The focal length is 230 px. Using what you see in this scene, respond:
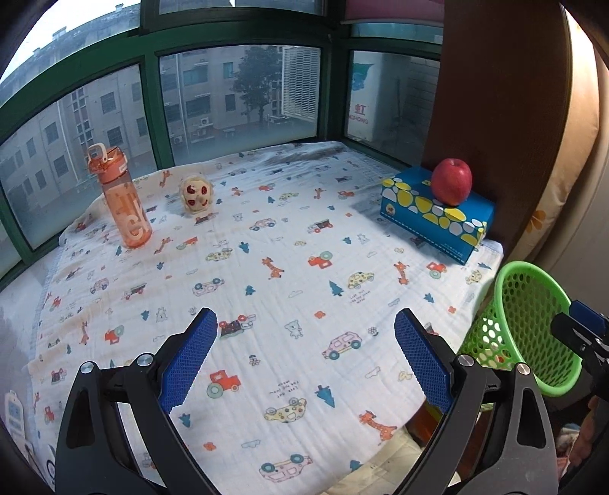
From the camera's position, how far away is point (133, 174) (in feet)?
1.724

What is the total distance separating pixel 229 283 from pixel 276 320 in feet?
0.338

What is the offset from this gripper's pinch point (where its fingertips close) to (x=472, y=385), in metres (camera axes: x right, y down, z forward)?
(0.054, 0.010, -0.079)

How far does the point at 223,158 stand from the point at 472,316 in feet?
2.482

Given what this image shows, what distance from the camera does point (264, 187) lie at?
23.05 inches

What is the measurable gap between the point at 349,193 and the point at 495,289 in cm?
40.2

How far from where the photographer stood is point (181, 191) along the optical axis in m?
0.458

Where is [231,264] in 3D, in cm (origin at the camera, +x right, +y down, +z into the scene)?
(-12.7, 3.1, 38.7)

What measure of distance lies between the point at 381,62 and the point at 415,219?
82.1 centimetres

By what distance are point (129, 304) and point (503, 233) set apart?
76.6 centimetres

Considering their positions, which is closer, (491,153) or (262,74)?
(491,153)

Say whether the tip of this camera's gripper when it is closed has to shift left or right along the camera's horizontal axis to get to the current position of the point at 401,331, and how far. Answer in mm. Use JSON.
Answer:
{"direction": "right", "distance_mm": 48}

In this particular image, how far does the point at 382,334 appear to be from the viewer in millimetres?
289

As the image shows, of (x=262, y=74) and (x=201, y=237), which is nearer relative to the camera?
(x=201, y=237)

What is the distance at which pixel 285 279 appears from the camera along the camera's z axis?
14.38 inches

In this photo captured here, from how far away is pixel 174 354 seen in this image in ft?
0.233

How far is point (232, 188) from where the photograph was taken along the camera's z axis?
1.920 ft

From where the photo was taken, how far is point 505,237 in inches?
15.48

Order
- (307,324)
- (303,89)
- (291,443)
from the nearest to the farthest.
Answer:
(291,443) < (307,324) < (303,89)

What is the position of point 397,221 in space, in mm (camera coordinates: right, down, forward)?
(192, -53, 468)

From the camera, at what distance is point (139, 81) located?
1.253 feet

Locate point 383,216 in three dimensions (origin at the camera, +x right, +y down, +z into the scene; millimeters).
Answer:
(169, -66, 494)

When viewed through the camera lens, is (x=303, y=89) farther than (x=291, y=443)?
Yes

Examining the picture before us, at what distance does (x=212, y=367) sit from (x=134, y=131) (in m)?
0.626

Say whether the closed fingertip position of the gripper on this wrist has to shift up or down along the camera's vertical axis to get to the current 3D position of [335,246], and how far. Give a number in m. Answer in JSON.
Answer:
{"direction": "up", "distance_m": 0.035}

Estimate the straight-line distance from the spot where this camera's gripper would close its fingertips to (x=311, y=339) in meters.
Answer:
0.180

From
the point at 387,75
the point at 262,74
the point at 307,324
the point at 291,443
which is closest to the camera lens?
the point at 291,443
